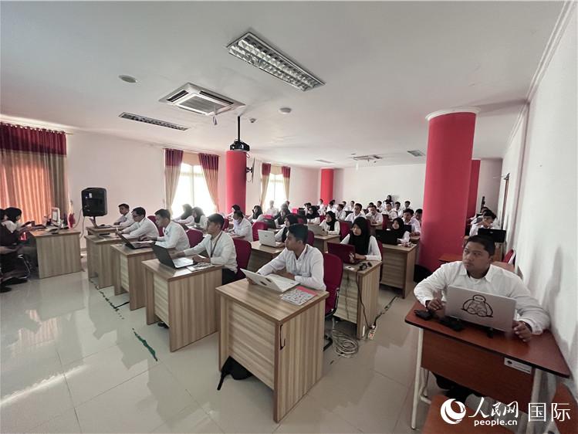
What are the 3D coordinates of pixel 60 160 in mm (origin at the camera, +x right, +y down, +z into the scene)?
(-5223, -1302, 5335)

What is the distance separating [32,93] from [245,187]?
430 centimetres

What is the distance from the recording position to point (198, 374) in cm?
214

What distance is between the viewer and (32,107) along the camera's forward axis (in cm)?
386

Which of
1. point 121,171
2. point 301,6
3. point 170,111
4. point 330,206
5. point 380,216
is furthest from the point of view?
point 330,206

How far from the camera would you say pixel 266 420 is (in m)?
1.72

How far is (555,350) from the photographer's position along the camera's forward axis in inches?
52.2

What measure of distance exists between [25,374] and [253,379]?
6.82 feet

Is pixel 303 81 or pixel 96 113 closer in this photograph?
pixel 303 81

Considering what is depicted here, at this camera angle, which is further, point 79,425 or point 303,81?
point 303,81

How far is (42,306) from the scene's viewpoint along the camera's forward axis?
10.9 ft

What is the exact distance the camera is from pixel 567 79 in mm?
1687

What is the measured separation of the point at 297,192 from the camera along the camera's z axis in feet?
41.0

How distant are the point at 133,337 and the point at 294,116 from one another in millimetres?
3941

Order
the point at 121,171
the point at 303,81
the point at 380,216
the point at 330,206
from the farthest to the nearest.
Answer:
1. the point at 330,206
2. the point at 380,216
3. the point at 121,171
4. the point at 303,81

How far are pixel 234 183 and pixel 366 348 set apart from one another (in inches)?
209

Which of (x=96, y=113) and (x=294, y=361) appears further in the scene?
(x=96, y=113)

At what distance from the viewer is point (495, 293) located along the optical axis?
174 centimetres

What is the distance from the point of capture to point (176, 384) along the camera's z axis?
204 cm

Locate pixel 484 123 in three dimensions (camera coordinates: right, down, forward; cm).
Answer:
(364, -174, 436)

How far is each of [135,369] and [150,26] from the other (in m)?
3.00

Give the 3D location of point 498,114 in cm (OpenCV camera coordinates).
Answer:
(341, -166, 380)

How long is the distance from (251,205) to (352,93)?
740cm
